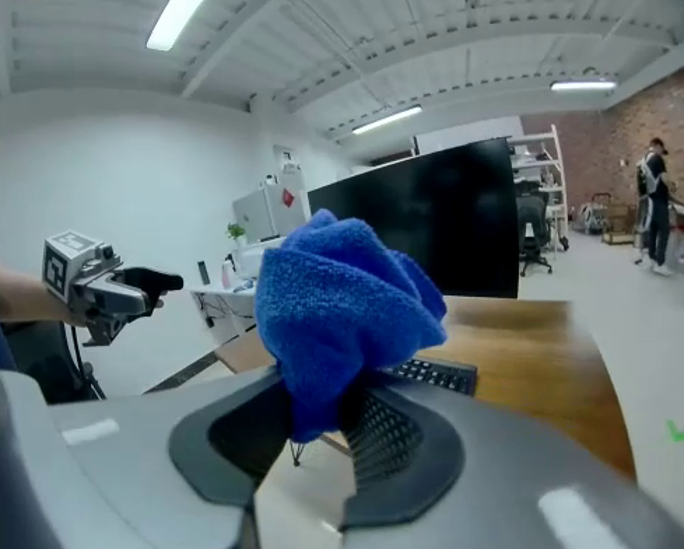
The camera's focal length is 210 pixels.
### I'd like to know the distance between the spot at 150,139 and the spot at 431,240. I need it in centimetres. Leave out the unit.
229

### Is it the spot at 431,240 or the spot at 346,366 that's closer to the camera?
spot at 346,366

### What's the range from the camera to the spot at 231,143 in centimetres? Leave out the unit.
193

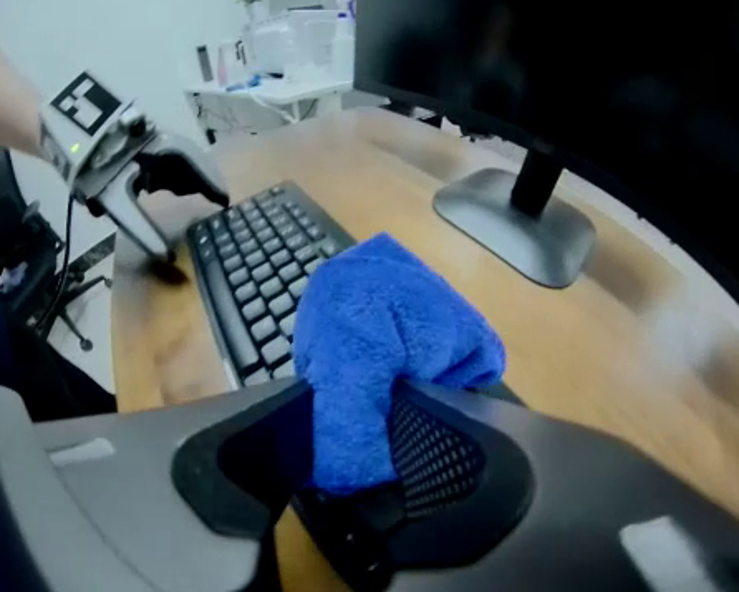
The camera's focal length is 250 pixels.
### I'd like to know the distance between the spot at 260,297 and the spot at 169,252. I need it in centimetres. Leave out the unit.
10

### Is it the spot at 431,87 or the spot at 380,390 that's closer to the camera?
spot at 380,390

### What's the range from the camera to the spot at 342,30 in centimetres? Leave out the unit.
55

